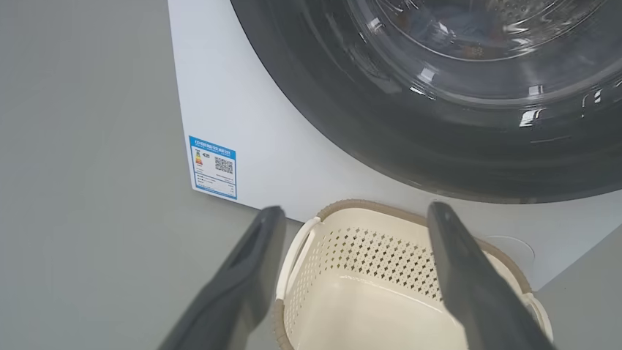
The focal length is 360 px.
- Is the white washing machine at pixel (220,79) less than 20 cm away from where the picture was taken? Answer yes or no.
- No
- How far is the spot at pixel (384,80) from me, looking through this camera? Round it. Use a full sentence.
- In camera coordinates, the spot at pixel (384,80) has a depth of 34 cm.
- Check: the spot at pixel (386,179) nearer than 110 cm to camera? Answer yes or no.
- Yes
